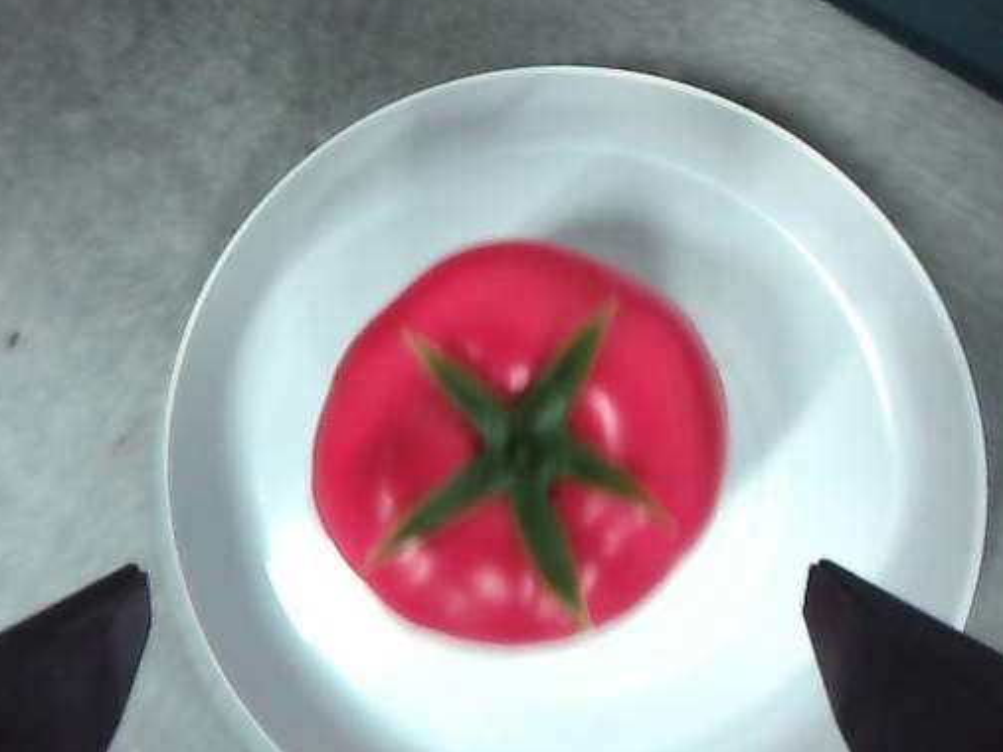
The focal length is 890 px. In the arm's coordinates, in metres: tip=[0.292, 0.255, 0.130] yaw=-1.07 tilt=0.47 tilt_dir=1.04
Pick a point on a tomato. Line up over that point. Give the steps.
Tomato: pixel (521, 458)
Where the gripper would land: (531, 552)
Gap right in the picture ≈ -0.002 m
Gap up in the picture ≈ 0.017 m
Picture right, in the arm's axes = (cos(yaw), sin(yaw)) = (cos(-1.07), sin(-1.07)) = (0.480, -0.877)
Picture up, in the arm's axes = (-sin(yaw), cos(yaw)) = (0.877, 0.480)
Move = gap right · picture right + gap up · picture up = -0.002 · (0.480, -0.877) + 0.017 · (0.877, 0.480) = (0.014, 0.010) m
Goal = tip + move = (0.292, 0.255) + (0.014, 0.010) = (0.306, 0.265) m
Length of the move = √(0.014² + 0.010²) = 0.017 m
Lined up already (within 0.02 m)? 0.017 < 0.02, so yes
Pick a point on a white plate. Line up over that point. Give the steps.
White plate: pixel (673, 731)
Where the gripper would land: (531, 552)
Gap right in the picture ≈ 0.023 m
Gap up in the picture ≈ -0.051 m
Picture right, in the arm's axes = (cos(yaw), sin(yaw)) = (cos(-1.07), sin(-1.07)) = (0.480, -0.877)
Picture up, in the arm's axes = (-sin(yaw), cos(yaw)) = (0.877, 0.480)
Move = gap right · picture right + gap up · picture up = 0.023 · (0.480, -0.877) + (-0.051) · (0.877, 0.480) = (-0.034, -0.045) m
Goal = tip + move = (0.292, 0.255) + (-0.034, -0.045) = (0.258, 0.210) m
Length of the move = √((-0.034)² + (-0.045)²) = 0.056 m
Lined up already (within 0.02 m)? 0.056 ≥ 0.02, so no
